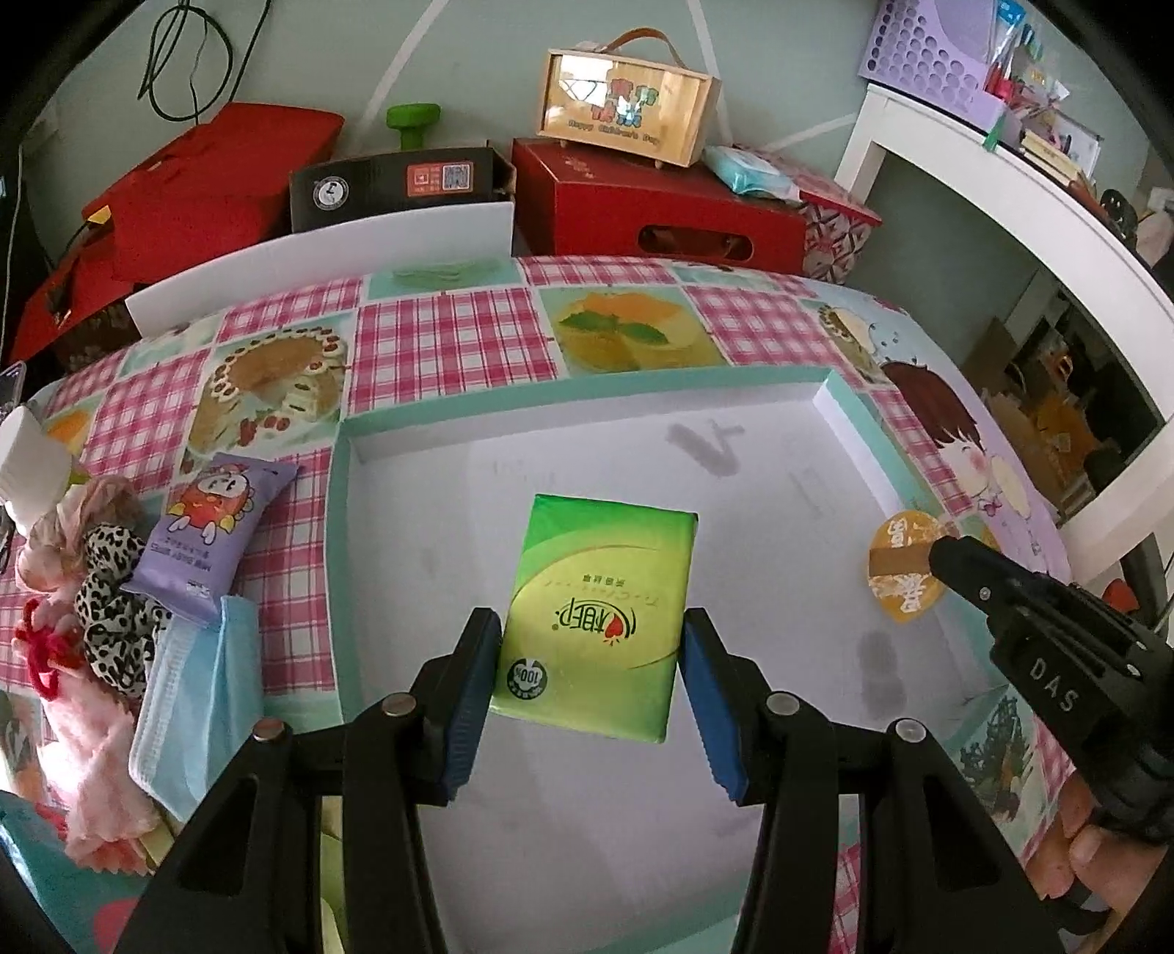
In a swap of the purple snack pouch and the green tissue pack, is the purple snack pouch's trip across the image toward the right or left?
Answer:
Right.
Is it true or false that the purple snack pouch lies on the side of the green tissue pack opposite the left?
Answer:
False.
